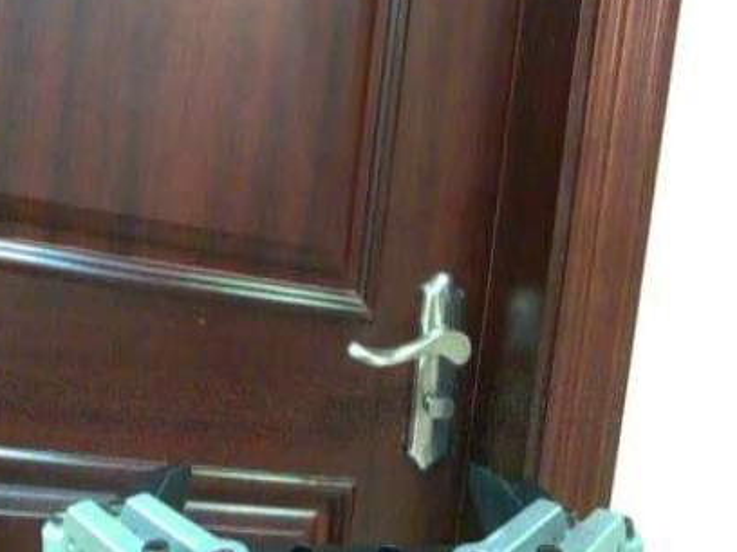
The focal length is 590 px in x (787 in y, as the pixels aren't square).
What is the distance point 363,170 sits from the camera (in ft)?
1.98

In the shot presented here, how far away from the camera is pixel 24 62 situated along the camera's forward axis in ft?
1.65

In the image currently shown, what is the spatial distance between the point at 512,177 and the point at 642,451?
9.17 inches

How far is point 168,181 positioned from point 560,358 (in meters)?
0.38

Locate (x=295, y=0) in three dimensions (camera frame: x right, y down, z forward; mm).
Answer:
(-71, -200, 569)

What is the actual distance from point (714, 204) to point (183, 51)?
511 mm

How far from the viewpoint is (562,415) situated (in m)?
0.55

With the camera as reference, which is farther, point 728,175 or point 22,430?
point 728,175

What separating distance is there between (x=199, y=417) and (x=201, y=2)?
0.30 metres

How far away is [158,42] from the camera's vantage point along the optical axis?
535 mm

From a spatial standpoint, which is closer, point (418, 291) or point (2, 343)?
point (2, 343)

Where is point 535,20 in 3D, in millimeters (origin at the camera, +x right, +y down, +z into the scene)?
(163, -189, 606)

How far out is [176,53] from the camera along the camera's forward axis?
54.0cm

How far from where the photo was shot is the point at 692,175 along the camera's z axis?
0.59 m

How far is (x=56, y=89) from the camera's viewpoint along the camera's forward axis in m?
0.51

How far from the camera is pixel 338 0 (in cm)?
58.1

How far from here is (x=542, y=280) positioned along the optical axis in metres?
0.57

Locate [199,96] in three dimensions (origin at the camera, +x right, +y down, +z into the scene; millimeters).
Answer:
(-160, -128, 550)

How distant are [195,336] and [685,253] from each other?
46.8cm

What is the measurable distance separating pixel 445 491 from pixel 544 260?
0.22 m
